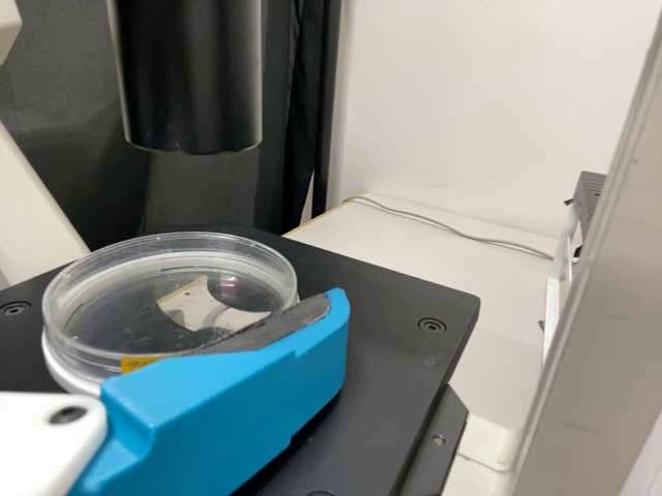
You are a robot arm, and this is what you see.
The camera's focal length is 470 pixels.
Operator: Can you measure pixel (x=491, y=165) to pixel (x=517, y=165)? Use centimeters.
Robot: Just about 4.1 cm.
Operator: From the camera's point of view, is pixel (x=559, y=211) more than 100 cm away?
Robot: no
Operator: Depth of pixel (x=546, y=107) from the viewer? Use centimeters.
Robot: That's 72.4 cm.
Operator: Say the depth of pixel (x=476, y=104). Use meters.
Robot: Approximately 0.773 m.
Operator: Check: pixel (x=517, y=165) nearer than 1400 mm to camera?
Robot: yes
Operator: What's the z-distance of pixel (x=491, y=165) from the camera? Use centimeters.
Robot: It's roughly 79.8 cm from the lens.
